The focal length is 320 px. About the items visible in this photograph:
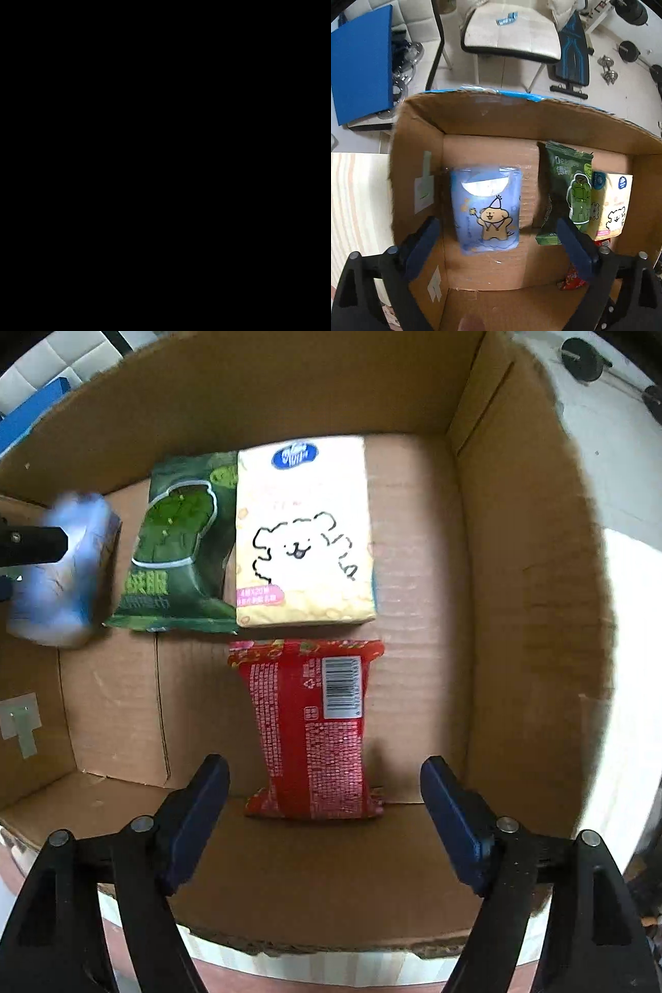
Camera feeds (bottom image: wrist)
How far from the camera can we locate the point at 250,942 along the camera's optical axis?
0.08 metres

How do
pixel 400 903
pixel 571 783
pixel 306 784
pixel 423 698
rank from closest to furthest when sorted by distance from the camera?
pixel 571 783
pixel 400 903
pixel 306 784
pixel 423 698

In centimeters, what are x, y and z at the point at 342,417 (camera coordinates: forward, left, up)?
(14.4, -0.8, 14.2)

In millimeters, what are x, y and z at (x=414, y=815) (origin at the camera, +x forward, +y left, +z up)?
(161, -48, -86)

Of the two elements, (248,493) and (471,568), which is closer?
(248,493)

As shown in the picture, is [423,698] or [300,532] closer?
[300,532]

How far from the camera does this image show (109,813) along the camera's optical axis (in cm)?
14.7

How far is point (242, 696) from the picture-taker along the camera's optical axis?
0.589 ft

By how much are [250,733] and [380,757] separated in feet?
0.26

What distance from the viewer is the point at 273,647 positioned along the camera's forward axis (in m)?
0.16

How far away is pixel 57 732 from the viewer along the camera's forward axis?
0.19m

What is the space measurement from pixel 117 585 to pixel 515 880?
254 millimetres

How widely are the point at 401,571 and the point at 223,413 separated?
0.452 feet

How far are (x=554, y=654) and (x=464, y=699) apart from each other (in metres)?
0.08

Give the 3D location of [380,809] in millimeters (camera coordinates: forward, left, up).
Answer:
(160, -28, -81)

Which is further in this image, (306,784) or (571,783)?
(306,784)

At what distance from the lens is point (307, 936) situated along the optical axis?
0.08 m

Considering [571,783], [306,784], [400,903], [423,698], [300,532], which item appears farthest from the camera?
[423,698]

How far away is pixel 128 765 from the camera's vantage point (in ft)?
0.63

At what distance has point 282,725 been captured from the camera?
143 millimetres

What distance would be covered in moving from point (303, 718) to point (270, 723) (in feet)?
0.05

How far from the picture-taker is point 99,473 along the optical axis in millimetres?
148

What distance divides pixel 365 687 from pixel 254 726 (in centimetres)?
7.4
